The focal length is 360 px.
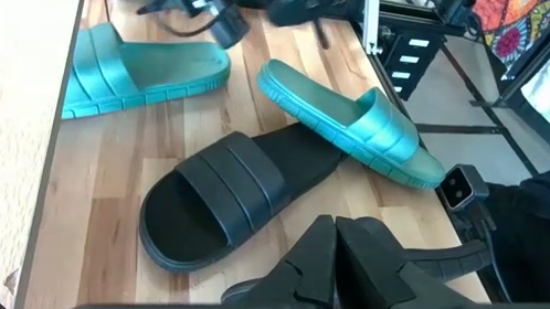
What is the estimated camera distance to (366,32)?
2.136 feet

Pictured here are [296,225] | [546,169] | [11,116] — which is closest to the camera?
[11,116]

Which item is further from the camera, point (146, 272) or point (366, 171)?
point (366, 171)

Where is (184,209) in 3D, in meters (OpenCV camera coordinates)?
(-0.081, 0.050, 0.332)

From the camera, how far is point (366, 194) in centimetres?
42.2

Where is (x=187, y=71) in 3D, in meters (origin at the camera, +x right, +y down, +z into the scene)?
(-0.108, -0.103, 0.462)

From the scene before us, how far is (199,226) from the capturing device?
1.061 feet

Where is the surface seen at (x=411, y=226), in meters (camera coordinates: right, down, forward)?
(0.161, 0.085, 0.404)

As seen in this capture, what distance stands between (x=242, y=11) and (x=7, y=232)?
0.555 meters

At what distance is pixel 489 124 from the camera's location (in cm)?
203.9

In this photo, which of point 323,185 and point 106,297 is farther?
point 323,185

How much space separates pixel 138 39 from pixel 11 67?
31.2 centimetres

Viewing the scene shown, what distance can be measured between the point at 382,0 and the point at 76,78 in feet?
2.008

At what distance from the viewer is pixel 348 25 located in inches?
27.20

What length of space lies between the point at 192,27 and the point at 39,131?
40.9 centimetres

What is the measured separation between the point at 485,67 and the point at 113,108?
8.940ft

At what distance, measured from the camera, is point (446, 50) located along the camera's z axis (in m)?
2.552

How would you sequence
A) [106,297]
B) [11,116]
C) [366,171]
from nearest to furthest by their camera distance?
[11,116] → [106,297] → [366,171]

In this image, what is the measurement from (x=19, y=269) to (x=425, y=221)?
387 millimetres

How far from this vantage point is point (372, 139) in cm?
37.8

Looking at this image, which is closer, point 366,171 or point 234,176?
point 234,176

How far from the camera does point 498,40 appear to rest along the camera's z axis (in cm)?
238.9

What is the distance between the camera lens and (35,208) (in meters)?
0.184
